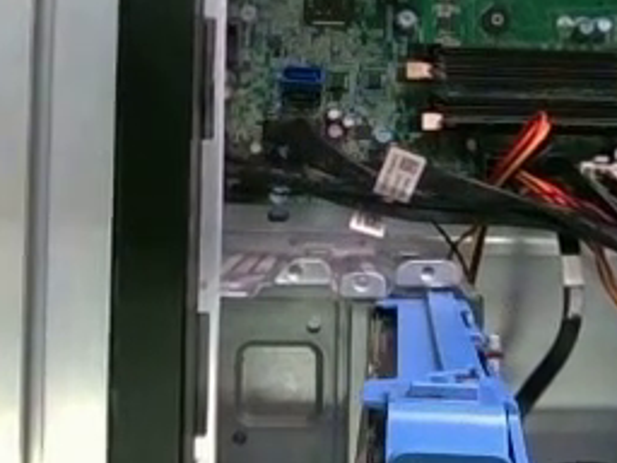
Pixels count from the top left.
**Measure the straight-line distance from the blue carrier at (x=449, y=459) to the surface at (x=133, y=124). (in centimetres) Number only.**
14.2

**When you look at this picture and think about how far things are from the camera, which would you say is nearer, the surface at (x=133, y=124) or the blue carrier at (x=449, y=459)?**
blue carrier at (x=449, y=459)

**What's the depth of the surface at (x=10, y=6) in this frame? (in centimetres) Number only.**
41.3

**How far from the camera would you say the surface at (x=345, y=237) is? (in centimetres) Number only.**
41.0

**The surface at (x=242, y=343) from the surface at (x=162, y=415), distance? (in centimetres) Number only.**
16.9

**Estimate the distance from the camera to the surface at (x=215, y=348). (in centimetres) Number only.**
25.4

